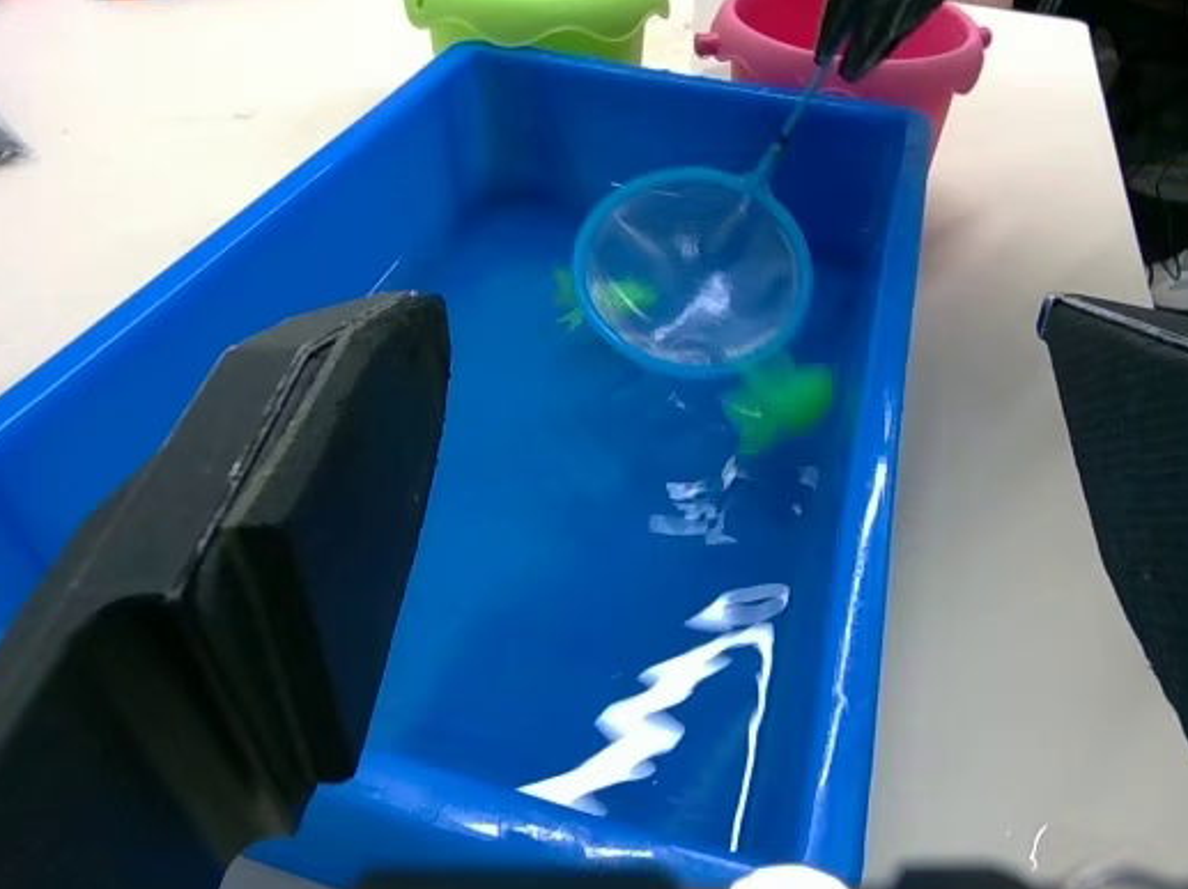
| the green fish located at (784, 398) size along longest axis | 35 mm. |
